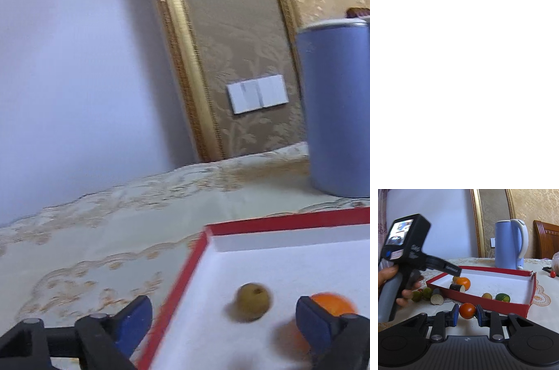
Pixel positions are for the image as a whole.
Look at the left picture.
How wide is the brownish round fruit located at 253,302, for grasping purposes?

1.1 inches.

